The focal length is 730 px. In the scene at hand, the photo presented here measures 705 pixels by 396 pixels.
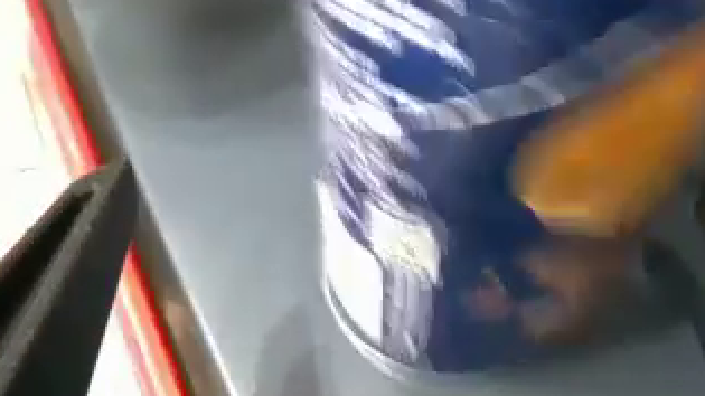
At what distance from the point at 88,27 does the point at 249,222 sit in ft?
0.327

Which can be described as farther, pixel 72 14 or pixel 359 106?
pixel 72 14

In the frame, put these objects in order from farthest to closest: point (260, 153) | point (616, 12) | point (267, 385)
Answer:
point (260, 153)
point (267, 385)
point (616, 12)

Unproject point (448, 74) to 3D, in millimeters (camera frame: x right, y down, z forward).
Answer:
(13, -17, 100)

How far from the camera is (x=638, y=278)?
0.184 metres

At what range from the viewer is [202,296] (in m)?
0.190

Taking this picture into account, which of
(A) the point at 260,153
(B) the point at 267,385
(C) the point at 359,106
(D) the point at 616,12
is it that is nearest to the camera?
(D) the point at 616,12

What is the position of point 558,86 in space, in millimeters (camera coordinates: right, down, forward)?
(27, -15, 96)

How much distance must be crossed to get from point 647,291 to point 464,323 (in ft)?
0.210

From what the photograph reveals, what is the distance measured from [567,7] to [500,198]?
3.6 centimetres

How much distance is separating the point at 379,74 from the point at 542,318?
0.224 feet

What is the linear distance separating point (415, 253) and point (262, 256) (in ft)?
0.242

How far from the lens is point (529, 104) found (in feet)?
0.324

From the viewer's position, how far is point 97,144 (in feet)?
0.727

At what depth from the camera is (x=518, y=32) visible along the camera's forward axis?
9.1 centimetres

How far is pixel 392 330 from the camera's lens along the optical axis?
6.05 inches

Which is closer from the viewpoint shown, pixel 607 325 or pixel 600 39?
pixel 600 39

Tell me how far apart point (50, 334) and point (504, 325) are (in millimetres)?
88

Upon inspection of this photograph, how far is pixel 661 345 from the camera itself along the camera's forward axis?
173mm

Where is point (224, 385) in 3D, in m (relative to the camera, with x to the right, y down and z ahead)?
(-0.031, 0.046, 0.177)

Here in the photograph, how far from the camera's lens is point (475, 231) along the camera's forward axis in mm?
121

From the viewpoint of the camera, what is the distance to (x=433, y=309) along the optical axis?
0.142 m
